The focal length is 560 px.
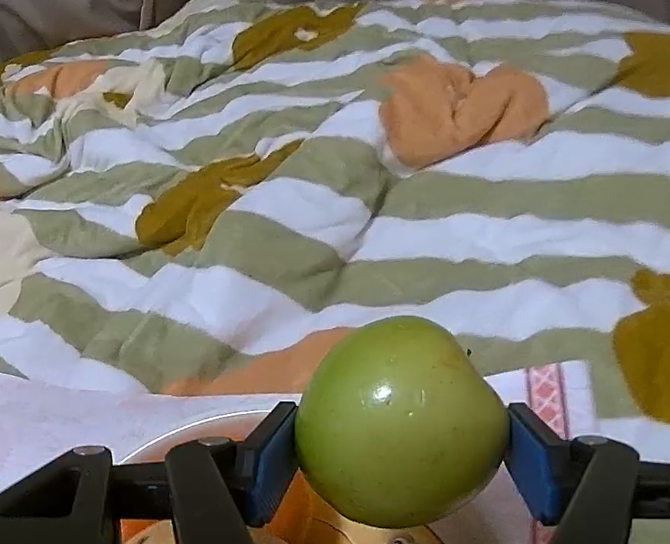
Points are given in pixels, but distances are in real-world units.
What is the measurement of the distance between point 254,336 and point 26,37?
1.189m

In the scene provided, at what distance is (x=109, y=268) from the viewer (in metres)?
0.660

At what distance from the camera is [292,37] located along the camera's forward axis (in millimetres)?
976

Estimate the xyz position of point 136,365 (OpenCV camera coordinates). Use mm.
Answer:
(-185, 85, 502)

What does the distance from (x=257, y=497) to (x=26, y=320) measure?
638 millimetres

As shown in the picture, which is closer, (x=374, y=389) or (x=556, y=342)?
(x=374, y=389)

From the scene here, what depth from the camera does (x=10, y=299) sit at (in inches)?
25.98

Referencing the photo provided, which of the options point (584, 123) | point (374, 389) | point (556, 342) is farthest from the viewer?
point (584, 123)

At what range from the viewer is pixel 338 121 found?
66.7 centimetres

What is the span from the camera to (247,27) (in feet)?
3.323

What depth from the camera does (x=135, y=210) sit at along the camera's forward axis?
69.3 centimetres

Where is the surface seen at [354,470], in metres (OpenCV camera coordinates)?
(0.004, 0.040, 0.112)

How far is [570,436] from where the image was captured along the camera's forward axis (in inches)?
8.89

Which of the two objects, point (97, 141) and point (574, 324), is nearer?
point (574, 324)

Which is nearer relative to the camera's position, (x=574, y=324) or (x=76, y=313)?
(x=574, y=324)

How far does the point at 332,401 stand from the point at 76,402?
0.264 metres

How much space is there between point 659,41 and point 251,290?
0.743 m

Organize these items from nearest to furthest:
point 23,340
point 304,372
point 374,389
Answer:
point 374,389 → point 304,372 → point 23,340

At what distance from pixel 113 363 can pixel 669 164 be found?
62.4 cm

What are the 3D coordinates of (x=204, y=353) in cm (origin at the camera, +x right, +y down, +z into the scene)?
(-11.8, 7.2, 50.0)

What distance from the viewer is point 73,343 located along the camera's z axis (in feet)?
1.893

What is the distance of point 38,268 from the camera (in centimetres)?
67.9

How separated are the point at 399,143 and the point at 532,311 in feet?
0.979
